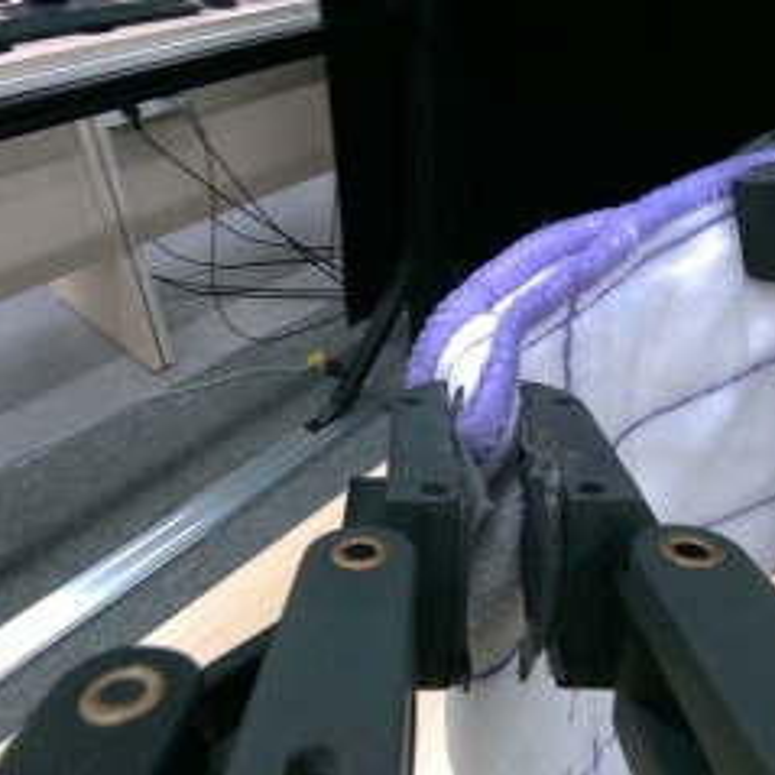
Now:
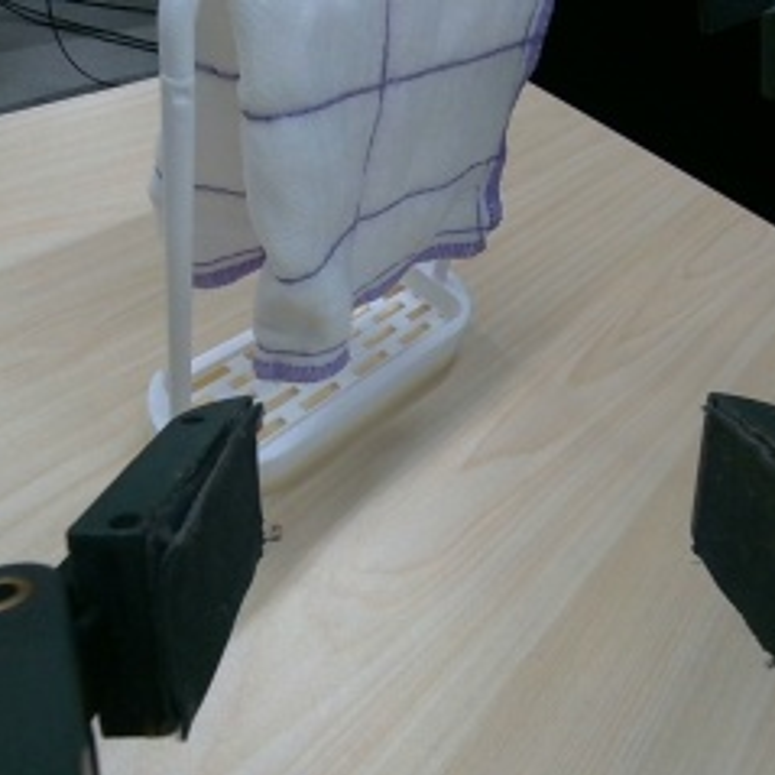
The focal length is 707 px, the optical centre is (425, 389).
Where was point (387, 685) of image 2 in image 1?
out of view
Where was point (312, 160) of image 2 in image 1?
out of view
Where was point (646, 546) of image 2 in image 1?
out of view
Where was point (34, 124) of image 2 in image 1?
[236, 595]
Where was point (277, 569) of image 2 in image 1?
out of view
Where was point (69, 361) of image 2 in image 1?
out of view
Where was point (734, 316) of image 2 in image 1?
out of view
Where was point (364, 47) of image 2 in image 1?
out of view
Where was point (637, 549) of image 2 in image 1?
out of view
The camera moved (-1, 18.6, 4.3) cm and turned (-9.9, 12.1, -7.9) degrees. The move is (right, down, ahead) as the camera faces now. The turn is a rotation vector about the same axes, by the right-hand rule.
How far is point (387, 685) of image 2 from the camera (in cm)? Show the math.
Match in image 1: out of view, so can't triangulate
Depth by eye ≈ 24.2 cm
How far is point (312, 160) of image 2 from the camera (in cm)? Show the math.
Match in image 1: out of view, so can't triangulate
Depth by eye ≈ 17.8 cm
